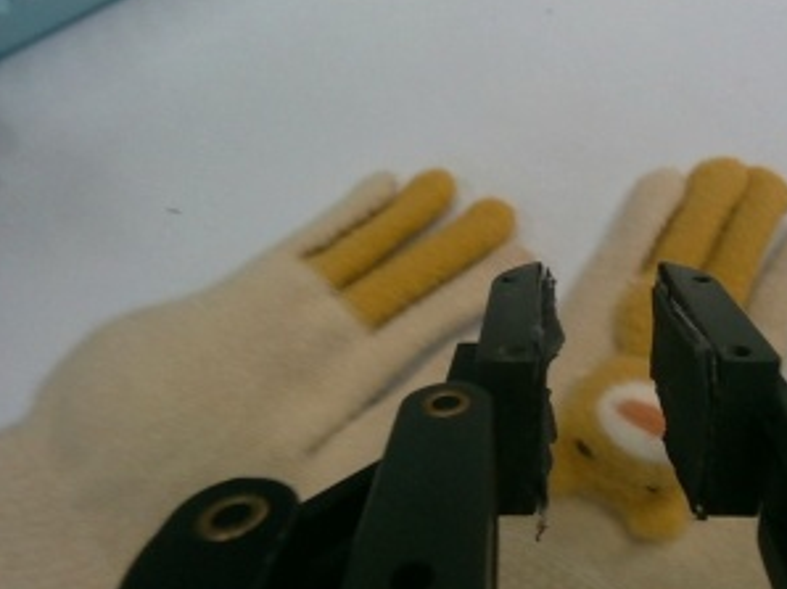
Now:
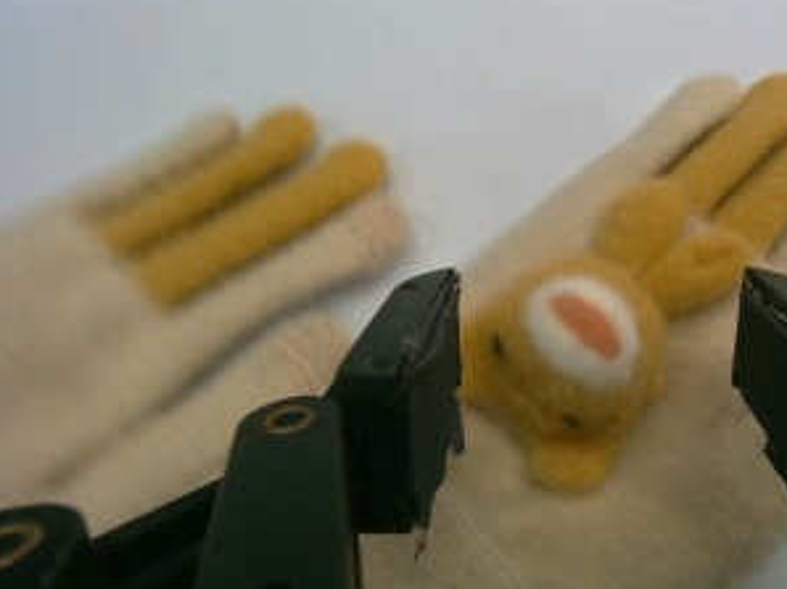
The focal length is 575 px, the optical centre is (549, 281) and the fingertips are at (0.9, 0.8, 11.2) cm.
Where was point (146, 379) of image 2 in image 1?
[363, 380]
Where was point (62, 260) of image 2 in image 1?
[298, 289]
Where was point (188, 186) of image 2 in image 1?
[370, 232]
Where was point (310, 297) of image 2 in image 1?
[472, 320]
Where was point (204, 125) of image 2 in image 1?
[373, 186]
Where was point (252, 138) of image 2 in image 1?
[411, 195]
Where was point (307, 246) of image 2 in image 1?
[466, 281]
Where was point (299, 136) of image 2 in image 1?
[446, 192]
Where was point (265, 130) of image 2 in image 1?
[419, 189]
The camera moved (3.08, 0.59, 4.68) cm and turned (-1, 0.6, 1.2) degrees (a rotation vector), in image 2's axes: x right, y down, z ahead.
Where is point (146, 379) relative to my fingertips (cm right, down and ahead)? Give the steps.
Match in image 1: (363, 380)
Lens distortion: small
Corrected for the turn = (363, 380) rotated by (1, -0.6, -1.2) degrees = (359, 374)
Parallax in x = 359 - 146 = 213 px
Pixels from centre = 359 - 549 = -190 px
Depth = (focal length · move right - pixels from centre · move ahead) / parallax = (575 · 3.08 - (-190) · 4.68) / 213 = (1771 - (-889.2)) / 213 = 2660.2 / 213 = 12.5 cm
Right of the camera = (x - centre x) · depth / focal length = (146 - 549) · 12.5 / 575 = -8.8 cm
Down from the camera = (y - centre y) · depth / focal length = (379 - 281) · 12.5 / 575 = 2.1 cm
From the fingertips = (right, down, depth) - fingertips = (-8.8, 2.1, 12.5) - (0.9, 0.8, 11.2) = (-9.7, 1.3, 1.3) cm
If I closed now, would that point be between the fingertips? no
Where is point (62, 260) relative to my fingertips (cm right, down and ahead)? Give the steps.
Match in image 1: (298, 289)
Lens distortion: small
Corrected for the turn = (298, 289) rotated by (1, -0.6, -1.2) degrees = (291, 284)
Parallax in x = 291 - 62 = 229 px
Pixels from centre = 291 - 549 = -258 px
Depth = (focal length · move right - pixels from centre · move ahead) / parallax = (575 · 3.08 - (-258) · 4.68) / 229 = (1771 - (-1207.44)) / 229 = 2978.44 / 229 = 13.0 cm
Right of the camera = (x - centre x) · depth / focal length = (62 - 549) · 13.0 / 575 = -11.0 cm
Down from the camera = (y - centre y) · depth / focal length = (260 - 281) · 13.0 / 575 = -0.5 cm
From the fingertips = (right, down, depth) - fingertips = (-11.0, -0.5, 13.0) - (0.9, 0.8, 11.2) = (-11.9, -1.3, 1.8) cm
If I closed now, would that point be between the fingertips? no
